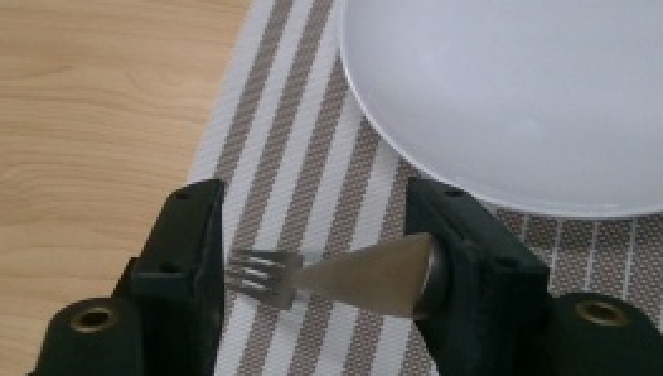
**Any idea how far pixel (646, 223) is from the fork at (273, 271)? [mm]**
153 mm

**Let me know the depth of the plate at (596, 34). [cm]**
26 cm

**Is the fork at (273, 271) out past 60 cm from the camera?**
no

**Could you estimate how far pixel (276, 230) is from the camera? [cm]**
26 cm

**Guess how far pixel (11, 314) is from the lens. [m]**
0.28 m

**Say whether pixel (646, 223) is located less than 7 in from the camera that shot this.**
no

